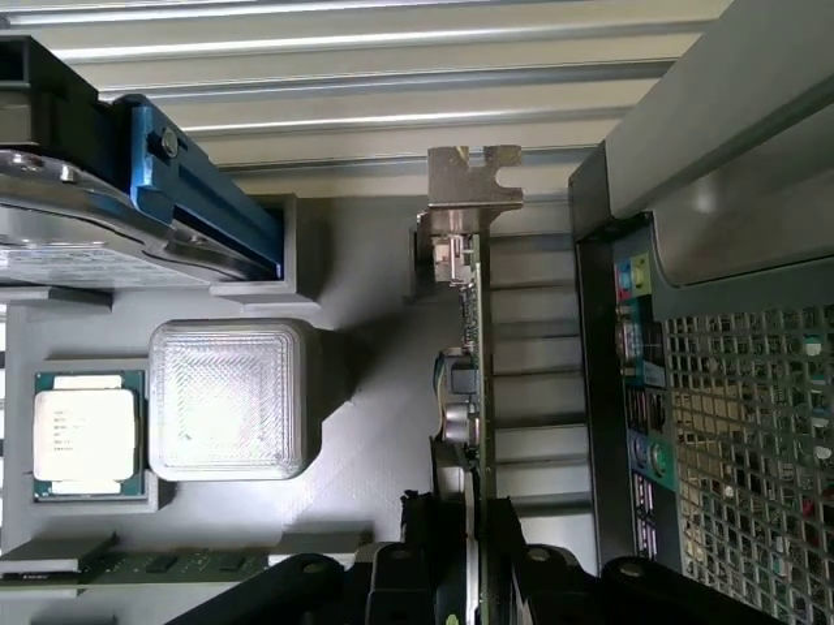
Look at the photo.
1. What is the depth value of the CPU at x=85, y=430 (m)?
It's about 0.211 m away.
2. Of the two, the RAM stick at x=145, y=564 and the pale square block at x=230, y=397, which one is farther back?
The RAM stick is farther.
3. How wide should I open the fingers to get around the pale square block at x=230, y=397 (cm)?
Looks like 3.0 cm.
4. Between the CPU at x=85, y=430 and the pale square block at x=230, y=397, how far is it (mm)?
approx 166 mm
